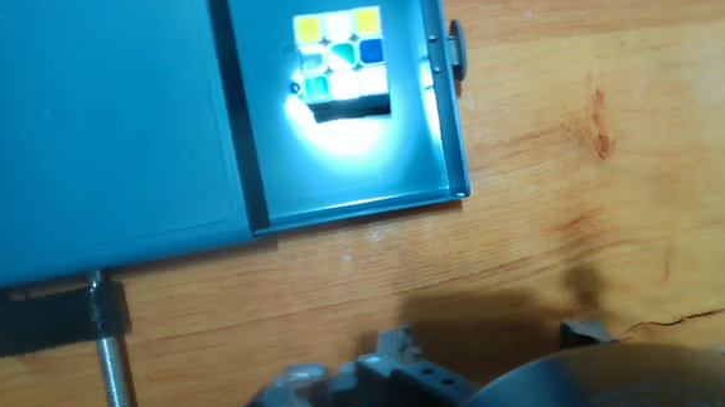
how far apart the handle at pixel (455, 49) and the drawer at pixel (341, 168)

11.7 centimeters.

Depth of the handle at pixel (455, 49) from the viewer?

38.0 centimeters.

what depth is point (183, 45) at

35.3 centimeters.

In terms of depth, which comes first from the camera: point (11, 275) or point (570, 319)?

Point (11, 275).

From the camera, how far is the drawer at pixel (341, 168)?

42.2 centimeters.

